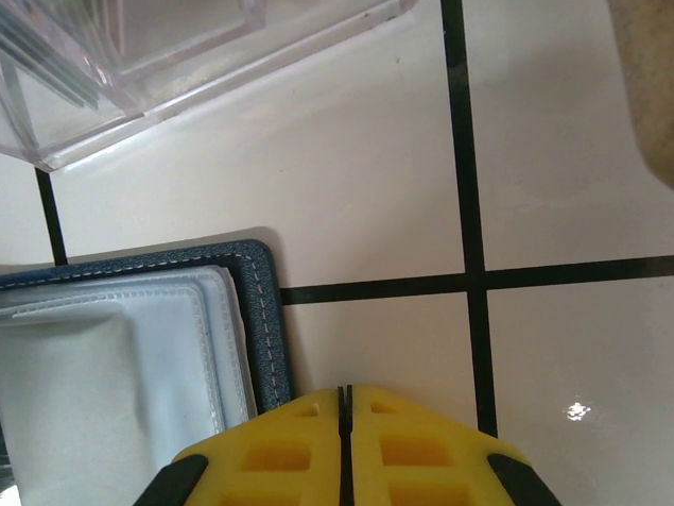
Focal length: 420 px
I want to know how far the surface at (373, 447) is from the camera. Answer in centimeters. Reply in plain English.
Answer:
The depth of the surface at (373, 447) is 6.6 cm.
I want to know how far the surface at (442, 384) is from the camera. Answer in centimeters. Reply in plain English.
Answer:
The depth of the surface at (442, 384) is 9.0 cm.
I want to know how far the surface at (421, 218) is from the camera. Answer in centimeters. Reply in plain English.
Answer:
The depth of the surface at (421, 218) is 8.6 cm.
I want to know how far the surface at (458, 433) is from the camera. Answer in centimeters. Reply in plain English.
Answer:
The depth of the surface at (458, 433) is 6.9 cm.
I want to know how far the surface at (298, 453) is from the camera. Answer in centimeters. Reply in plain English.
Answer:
The depth of the surface at (298, 453) is 7.1 cm.
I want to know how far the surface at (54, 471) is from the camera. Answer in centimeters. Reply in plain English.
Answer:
The depth of the surface at (54, 471) is 10.6 cm.
